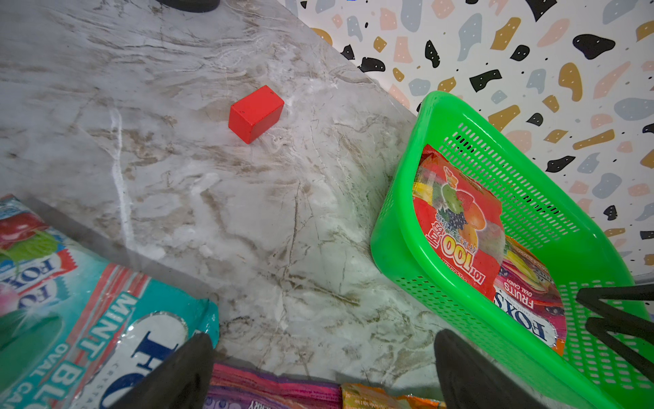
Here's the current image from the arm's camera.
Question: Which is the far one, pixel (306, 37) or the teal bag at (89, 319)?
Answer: pixel (306, 37)

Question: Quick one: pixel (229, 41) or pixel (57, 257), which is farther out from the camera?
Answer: pixel (229, 41)

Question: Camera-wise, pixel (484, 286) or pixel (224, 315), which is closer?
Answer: pixel (224, 315)

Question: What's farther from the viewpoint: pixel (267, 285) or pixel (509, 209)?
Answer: pixel (509, 209)

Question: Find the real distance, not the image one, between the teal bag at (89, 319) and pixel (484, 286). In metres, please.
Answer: 0.317m

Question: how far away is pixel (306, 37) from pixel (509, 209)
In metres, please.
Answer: 0.415m

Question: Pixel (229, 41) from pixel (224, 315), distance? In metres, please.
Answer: 0.314m

